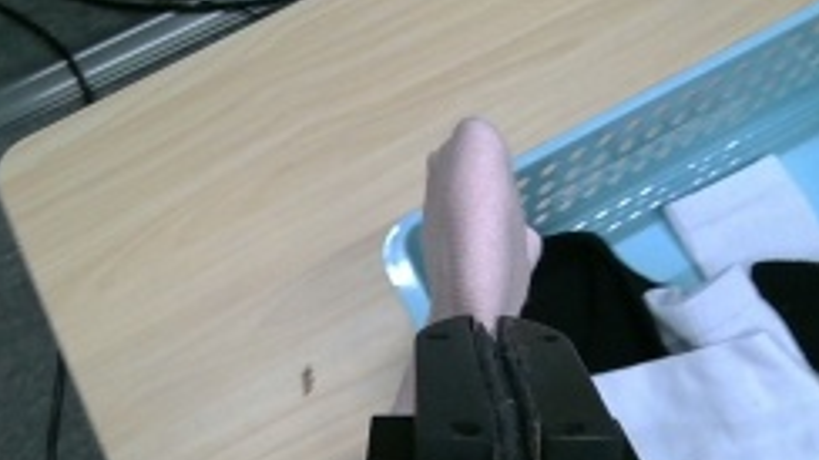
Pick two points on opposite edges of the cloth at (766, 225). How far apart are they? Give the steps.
Actual size ≈ 7.1 cm
Opposite edges: (691, 261), (809, 205)
Size in the image = √((809 − 691)² + (261 − 205)²) = 131 px
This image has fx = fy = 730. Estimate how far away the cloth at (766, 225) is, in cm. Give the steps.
Depth = focal length × actual size / size in the image = 730 × 7.1 / 131 = 39.6 cm
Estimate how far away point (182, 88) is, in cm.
44.1
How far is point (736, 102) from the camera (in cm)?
37.2
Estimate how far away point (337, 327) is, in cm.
39.2
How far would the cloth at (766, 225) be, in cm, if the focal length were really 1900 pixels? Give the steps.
Depth = focal length × actual size / size in the image = 1900 × 7.1 / 131 = 103.0 cm
